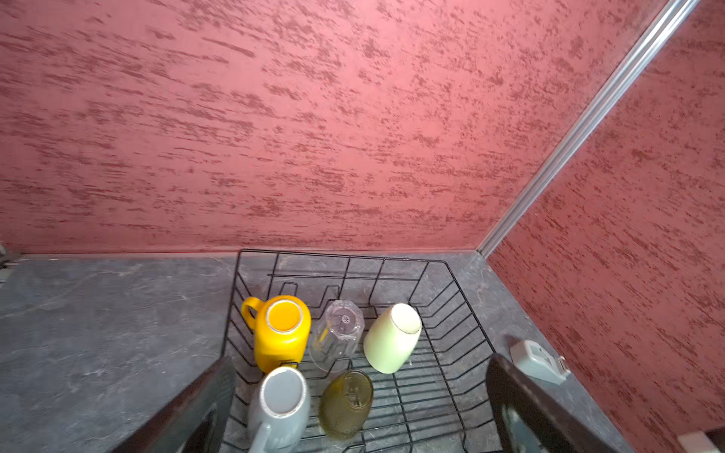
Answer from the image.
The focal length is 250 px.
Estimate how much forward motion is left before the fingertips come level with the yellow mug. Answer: 19.6 centimeters
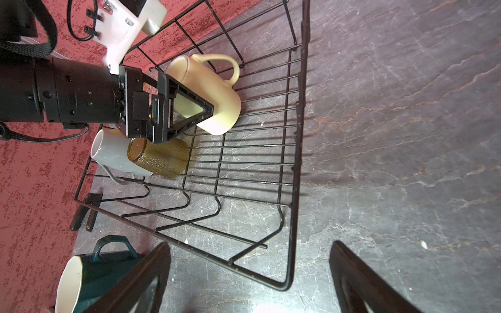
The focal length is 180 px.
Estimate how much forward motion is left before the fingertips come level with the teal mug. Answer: 10.3 centimeters
